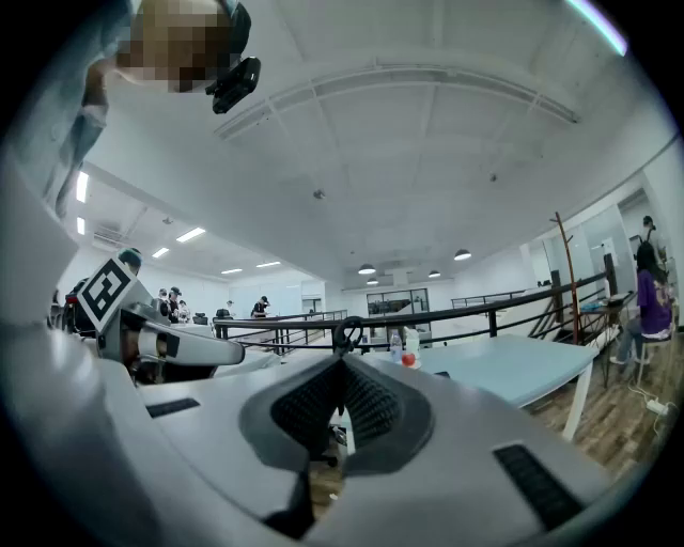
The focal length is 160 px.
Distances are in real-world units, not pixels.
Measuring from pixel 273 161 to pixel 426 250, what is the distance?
18.618 ft

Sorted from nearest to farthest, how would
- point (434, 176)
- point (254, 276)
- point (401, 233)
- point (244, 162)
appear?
point (244, 162)
point (434, 176)
point (401, 233)
point (254, 276)

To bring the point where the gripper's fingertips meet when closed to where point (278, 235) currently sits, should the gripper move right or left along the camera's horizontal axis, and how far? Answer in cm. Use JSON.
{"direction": "left", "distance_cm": 129.1}

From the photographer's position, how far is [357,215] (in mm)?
3965

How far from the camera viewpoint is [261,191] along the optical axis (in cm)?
248.7

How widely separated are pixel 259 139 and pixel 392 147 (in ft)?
6.990

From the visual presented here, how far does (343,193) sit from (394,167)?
1.192m

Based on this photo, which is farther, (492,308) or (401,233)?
(401,233)

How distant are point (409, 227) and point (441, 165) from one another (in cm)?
209.9

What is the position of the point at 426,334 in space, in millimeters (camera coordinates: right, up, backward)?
(4133, -3053, -7206)

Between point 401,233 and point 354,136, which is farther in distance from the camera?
point 401,233

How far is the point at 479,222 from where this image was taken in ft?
13.317

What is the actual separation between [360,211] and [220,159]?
10.023ft

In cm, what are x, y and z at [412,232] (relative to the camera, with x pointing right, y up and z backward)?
(210.9, 127.5, -467.6)

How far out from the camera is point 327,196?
10.800ft

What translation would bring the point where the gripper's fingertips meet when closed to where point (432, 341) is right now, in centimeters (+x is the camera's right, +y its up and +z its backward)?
(72.0, -49.4, -104.1)

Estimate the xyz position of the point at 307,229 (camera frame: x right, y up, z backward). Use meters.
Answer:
(-0.925, 1.129, -3.952)

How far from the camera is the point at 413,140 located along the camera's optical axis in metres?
2.067

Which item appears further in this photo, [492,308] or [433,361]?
[492,308]

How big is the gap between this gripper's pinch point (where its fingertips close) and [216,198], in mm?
2644

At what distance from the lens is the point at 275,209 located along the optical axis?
9.417 ft

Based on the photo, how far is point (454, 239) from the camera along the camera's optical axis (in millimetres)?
5011

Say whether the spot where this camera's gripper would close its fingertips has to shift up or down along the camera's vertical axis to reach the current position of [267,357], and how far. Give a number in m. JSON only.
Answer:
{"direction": "down", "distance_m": 0.652}

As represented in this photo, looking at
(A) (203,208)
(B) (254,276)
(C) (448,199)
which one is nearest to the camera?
(A) (203,208)

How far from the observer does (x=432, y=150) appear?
2196 millimetres

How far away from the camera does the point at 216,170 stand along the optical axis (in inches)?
65.13

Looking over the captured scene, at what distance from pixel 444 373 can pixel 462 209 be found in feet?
15.603
